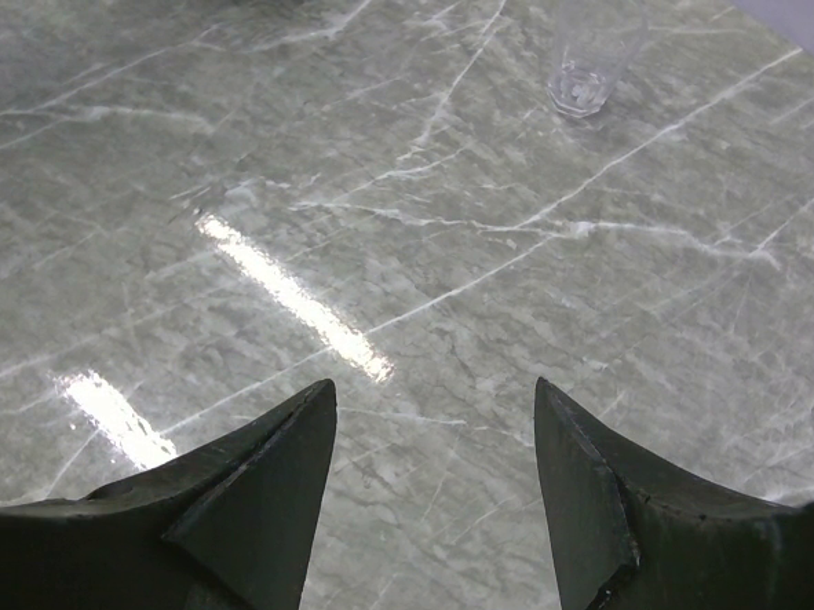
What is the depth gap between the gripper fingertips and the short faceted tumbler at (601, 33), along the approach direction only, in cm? 40.6 cm forward.
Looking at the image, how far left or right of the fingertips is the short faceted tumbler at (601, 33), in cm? Approximately 13.0 cm to the right.
